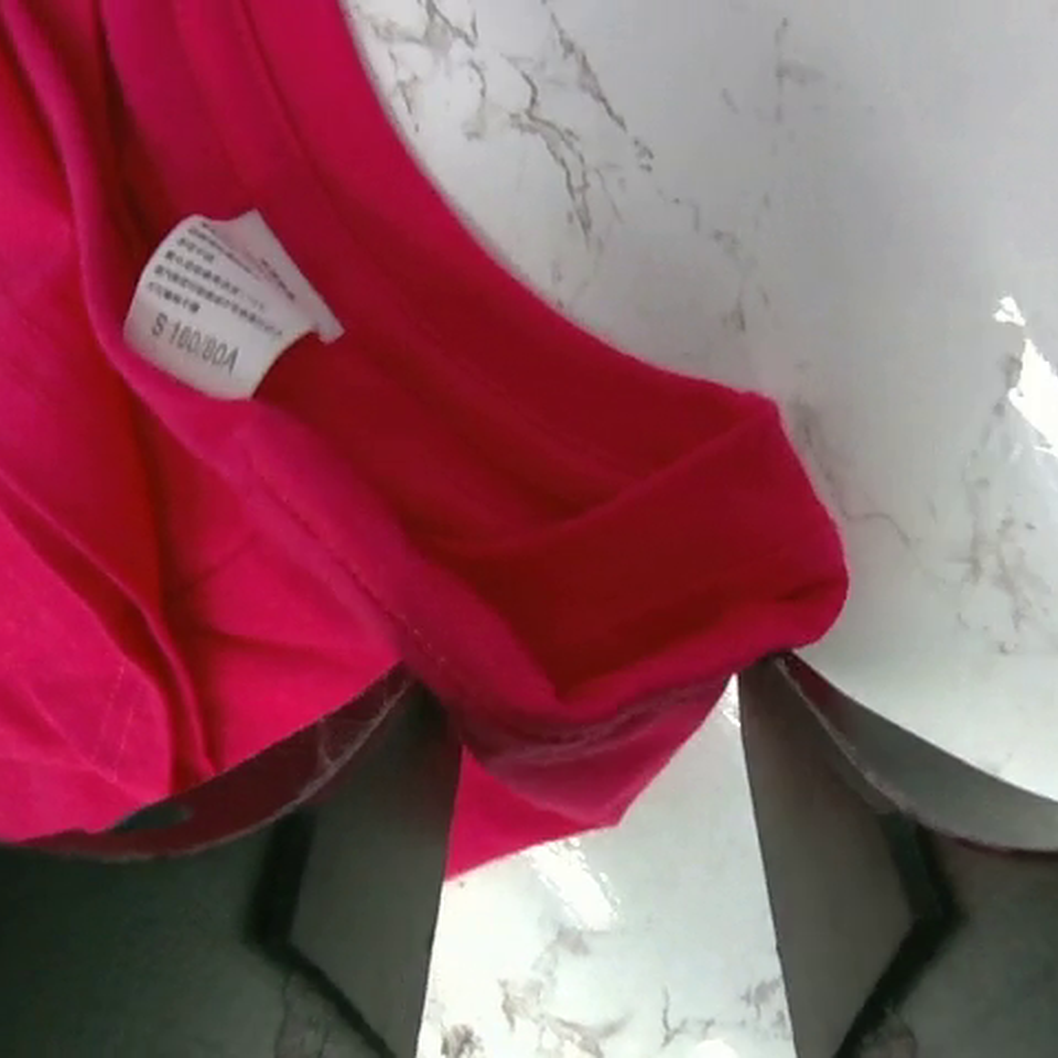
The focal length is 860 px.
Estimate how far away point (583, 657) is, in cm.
14.3
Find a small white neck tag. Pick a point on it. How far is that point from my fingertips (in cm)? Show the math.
Where the fingertips would meet: at (602, 651), depth ≈ 14.9 cm
Small white neck tag: at (223, 298), depth ≈ 13.8 cm
Ahead = object depth − fingertip depth = 13.8 − 14.9 = -1.1 cm
Right of the fingertips ≈ -6.1 cm
Down from the fingertips ≈ -5.8 cm
Total distance = √(ahead² + right² + down²) = √((-1.1)² + (-6.1)² + (-5.8)²) = 8.5 cm
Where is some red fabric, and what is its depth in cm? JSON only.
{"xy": [164, 574], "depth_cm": 16.8}
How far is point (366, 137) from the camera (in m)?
0.139
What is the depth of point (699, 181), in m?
0.130
